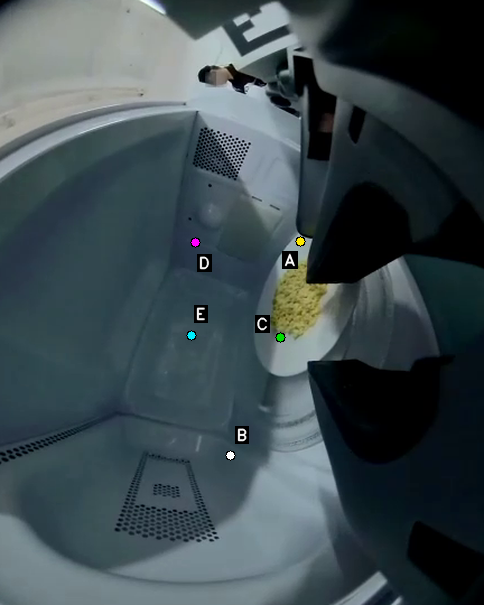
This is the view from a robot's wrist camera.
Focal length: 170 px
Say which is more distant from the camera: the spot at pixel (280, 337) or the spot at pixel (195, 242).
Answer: The spot at pixel (195, 242)
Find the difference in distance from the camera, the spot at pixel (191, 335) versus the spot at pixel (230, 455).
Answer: ~5.3 in
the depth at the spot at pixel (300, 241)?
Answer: ~7.4 in
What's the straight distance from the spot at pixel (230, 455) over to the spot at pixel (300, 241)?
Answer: ~10.3 in
